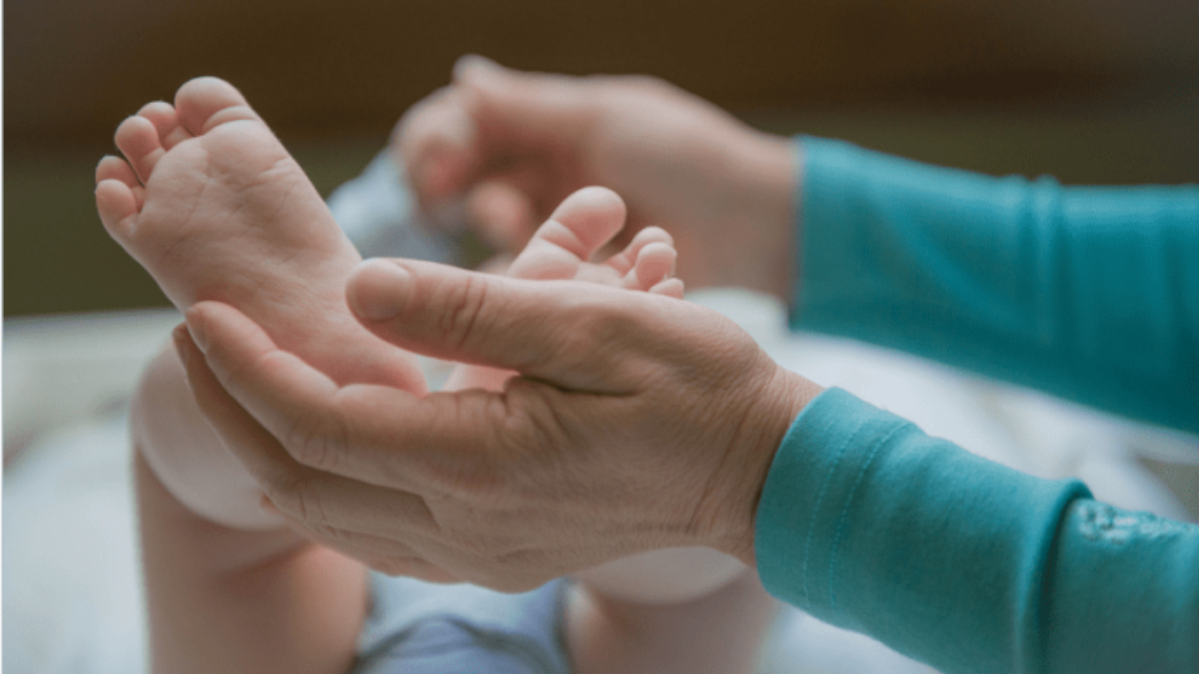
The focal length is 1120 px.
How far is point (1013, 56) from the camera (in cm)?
51.3
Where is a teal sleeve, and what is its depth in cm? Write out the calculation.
Location: (1008, 275)
Edge pixels: (800, 223), (1196, 327)
Span in pixels = √((1196 − 800)² + (327 − 223)²) = 409 px
Real span ≈ 13.0 cm
Depth = focal length × real span ÷ span in pixels = 1120 × 13.0 ÷ 409 = 35.6 cm
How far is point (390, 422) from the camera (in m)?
0.196
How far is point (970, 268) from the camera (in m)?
0.362
